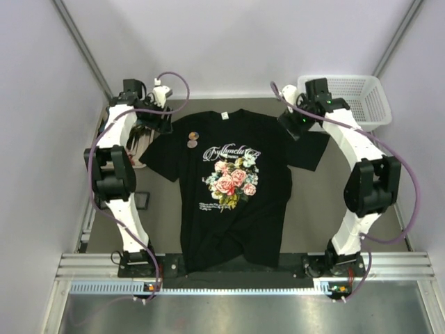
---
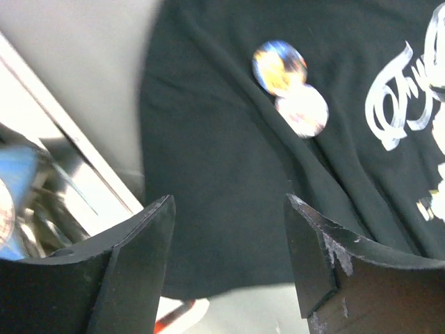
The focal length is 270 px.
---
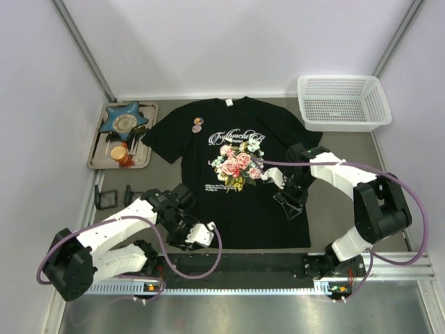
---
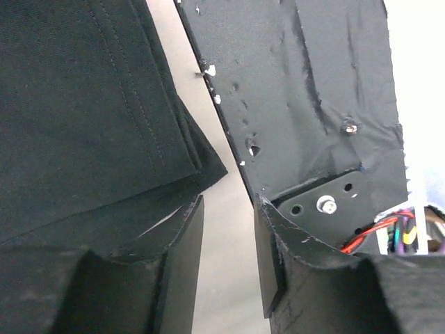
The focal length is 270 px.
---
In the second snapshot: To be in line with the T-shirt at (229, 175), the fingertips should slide 0.002 m to the right.
